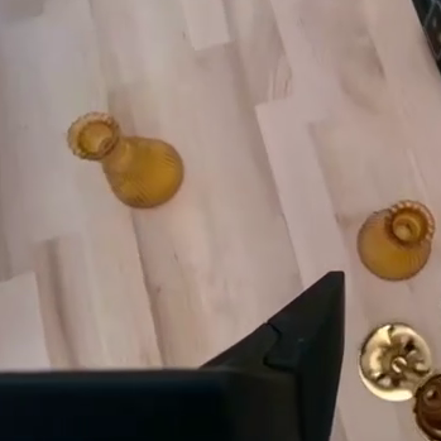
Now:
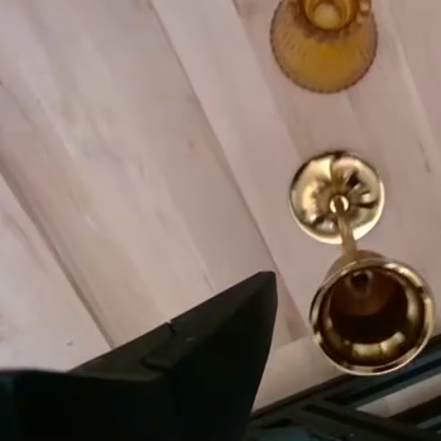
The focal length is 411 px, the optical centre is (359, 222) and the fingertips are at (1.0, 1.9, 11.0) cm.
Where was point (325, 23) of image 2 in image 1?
[402, 237]
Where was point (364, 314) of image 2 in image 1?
[440, 418]
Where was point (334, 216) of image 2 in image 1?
[395, 376]
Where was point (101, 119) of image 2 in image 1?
[232, 286]
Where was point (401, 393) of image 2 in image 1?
out of view
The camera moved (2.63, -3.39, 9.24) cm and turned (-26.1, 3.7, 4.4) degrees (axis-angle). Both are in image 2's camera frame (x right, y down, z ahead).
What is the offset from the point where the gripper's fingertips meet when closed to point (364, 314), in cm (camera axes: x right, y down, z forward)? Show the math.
In image 1: (440, 418)
Lens distortion: small
Without the rotation = (440, 418) rotated by (26.1, -3.7, -4.4) degrees = (412, 212)
Parallax in y = 212 - 314 = -102 px
Pixels from centre = 212 - 222 = -10 px
Depth = (focal length * move down - pixels from centre * move ahead) / parallax = (411 * (-3.39) - (-10) * 9.24) / (-102) = (-1393.29 - (-92.4)) / (-102) = -1300.89 / (-102) = 12.8 cm
Right of the camera = (x - centre x) * depth / focal length = (364 - 359) * 12.8 / 411 = 0.2 cm
Down from the camera = (y - centre y) * depth / focal length = (314 - 222) * 12.8 / 411 = 2.9 cm
Offset = (right, down, depth) - fingertips = (0.2, 2.9, 12.8) - (1.0, 1.9, 11.0) = (-0.8, 1.0, 1.8) cm
Between the fingers? maybe
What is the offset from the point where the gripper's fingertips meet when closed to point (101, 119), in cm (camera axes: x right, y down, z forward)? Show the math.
In image 1: (232, 286)
Lens distortion: small
Without the rotation = (232, 286) rotated by (26.1, -3.7, -4.4) degrees = (196, 105)
Parallax in x = 196 - 101 = 95 px
Pixels from centre = 196 - 359 = -163 px
Depth = (focal length * move right - pixels from centre * move ahead) / parallax = (411 * 2.63 - (-163) * 9.24) / 95 = (1080.93 - (-1506.12)) / 95 = 2587.05 / 95 = 27.2 cm
Right of the camera ~ -17.3 cm
Down from the camera ~ -7.0 cm
Offset = (right, down, depth) - fingertips = (-17.3, -7.0, 27.2) - (1.0, 1.9, 11.0) = (-18.3, -8.9, 16.2) cm
Between the fingers? no
